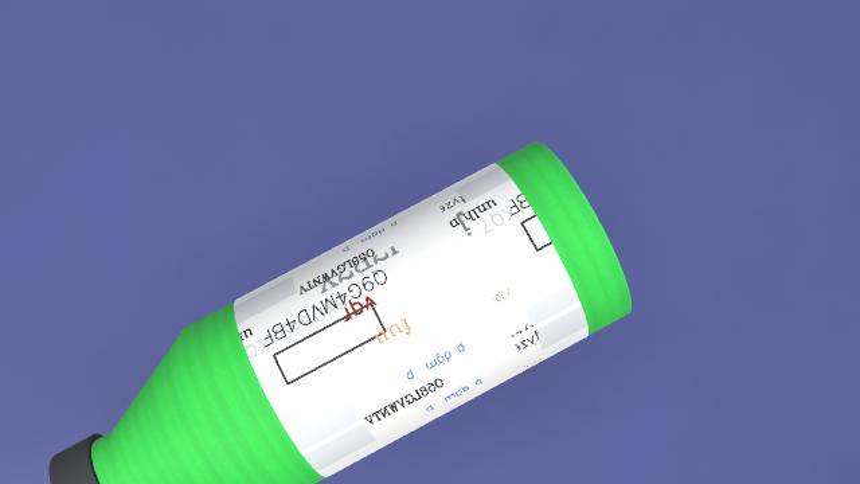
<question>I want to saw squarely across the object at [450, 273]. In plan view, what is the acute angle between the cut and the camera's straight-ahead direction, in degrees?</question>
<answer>roughly 28°</answer>
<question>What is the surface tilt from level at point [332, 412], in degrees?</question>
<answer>roughly 25°</answer>
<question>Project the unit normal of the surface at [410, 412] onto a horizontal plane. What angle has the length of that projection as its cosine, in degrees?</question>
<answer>roughly 38°</answer>
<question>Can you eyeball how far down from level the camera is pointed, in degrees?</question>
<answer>roughly 85°</answer>
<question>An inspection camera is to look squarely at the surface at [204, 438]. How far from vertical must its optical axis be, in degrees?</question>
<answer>roughly 27°</answer>
